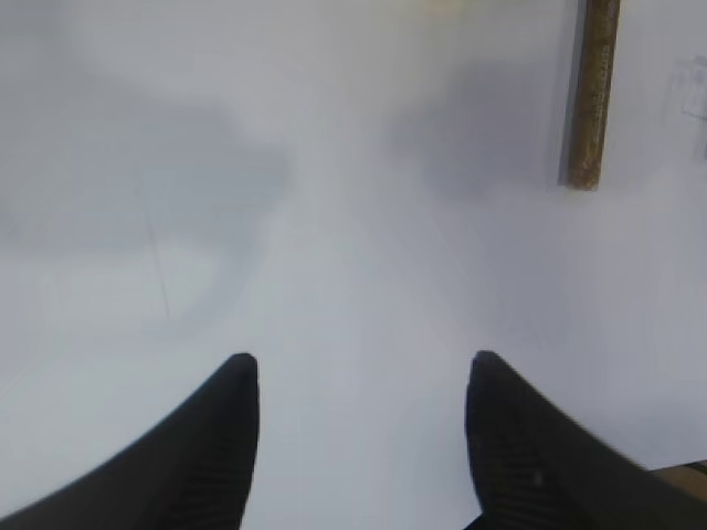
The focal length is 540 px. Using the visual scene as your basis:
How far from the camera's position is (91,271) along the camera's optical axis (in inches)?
9.71

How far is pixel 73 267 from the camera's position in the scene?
245 millimetres

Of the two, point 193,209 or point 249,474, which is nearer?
point 249,474

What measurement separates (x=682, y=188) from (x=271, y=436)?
243mm

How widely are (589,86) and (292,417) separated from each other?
0.214 metres

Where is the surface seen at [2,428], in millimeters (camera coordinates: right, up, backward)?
(-159, -83, -249)

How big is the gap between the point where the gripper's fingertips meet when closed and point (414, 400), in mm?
162

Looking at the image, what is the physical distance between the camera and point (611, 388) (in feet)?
0.946

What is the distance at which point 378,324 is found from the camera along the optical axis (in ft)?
0.876

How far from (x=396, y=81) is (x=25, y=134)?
0.165 meters

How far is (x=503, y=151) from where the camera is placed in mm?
267

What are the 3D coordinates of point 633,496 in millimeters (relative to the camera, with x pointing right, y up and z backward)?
(35, -31, -68)

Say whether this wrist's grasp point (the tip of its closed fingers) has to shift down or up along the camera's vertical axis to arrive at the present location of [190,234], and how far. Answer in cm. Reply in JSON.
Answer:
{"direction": "up", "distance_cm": 3.7}

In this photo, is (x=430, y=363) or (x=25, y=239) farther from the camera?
(x=430, y=363)

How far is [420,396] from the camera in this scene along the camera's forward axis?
274 millimetres

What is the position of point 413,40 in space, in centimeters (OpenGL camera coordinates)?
(2.8, 9.7, -25.5)

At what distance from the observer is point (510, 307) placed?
276 mm

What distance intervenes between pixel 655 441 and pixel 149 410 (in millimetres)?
263

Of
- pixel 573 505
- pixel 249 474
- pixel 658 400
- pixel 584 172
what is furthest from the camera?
pixel 658 400

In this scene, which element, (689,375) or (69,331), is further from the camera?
(689,375)

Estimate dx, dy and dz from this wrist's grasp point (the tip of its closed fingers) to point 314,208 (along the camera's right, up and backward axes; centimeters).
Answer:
(-2.1, 5.0, -13.6)

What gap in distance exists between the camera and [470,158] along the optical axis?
0.265m

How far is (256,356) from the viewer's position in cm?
26.1

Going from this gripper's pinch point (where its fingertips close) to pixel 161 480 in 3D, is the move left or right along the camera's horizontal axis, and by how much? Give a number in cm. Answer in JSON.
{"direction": "left", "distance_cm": 2.7}

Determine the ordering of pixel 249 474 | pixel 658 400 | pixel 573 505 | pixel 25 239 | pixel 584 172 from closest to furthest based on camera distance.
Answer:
1. pixel 573 505
2. pixel 249 474
3. pixel 25 239
4. pixel 584 172
5. pixel 658 400

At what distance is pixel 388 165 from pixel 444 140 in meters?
0.030

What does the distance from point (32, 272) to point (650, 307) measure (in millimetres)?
301
